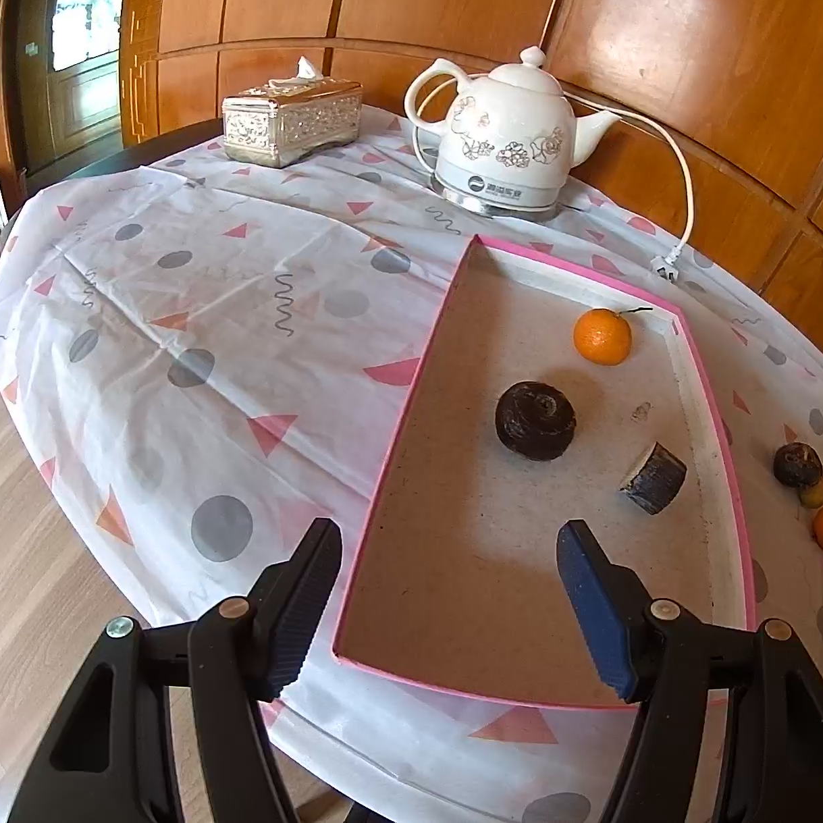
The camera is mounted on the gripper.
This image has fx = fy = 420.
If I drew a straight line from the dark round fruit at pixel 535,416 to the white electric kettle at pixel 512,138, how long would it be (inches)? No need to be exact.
12 inches.
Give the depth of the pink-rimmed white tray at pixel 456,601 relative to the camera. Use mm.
159 millimetres.
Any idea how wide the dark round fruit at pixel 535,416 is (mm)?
41 millimetres.
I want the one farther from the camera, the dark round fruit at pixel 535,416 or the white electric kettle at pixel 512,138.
The white electric kettle.
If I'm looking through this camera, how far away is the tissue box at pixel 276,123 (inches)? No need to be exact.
14 inches.
